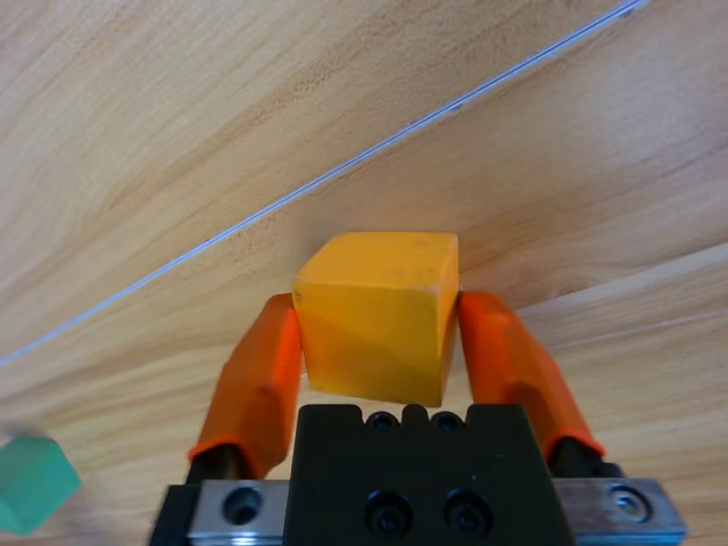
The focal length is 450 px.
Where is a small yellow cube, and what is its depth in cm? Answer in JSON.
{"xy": [380, 313], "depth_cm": 11.6}
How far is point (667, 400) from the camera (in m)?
0.14
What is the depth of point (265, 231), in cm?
16.0
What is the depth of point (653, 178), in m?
0.12
